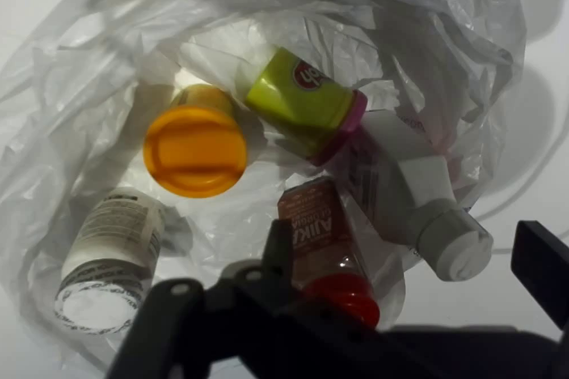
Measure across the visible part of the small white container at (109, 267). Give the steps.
Physical span ≈ 8.6 cm
Opposite edges: (78, 331), (146, 194)
Apparent span = √((146 - 78)² + (331 - 194)²) = 153 px
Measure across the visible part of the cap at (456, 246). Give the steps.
Physical span ≈ 3.1 cm
Opposite edges: (434, 218), (477, 273)
Apparent span = √((477 - 434)² + (273 - 218)²) = 70 px
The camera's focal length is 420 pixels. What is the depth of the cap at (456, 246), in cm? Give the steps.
Depth = focal length × physical span / apparent span = 420 × 3.1 / 70 = 18.6 cm
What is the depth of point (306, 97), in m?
0.214
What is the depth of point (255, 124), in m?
0.256
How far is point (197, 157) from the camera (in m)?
0.212
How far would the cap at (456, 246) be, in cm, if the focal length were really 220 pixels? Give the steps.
Depth = focal length × physical span / apparent span = 220 × 3.1 / 70 = 9.7 cm
